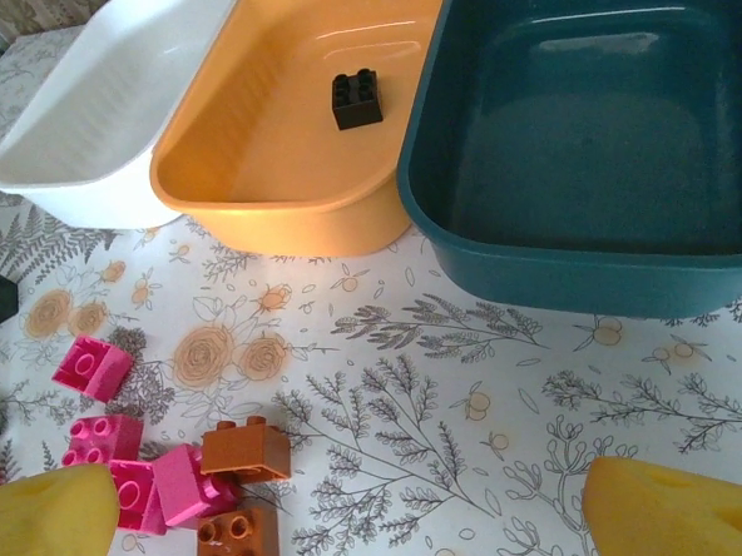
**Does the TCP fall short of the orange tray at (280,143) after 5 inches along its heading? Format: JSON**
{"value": true}

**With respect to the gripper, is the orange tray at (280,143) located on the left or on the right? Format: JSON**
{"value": "left"}

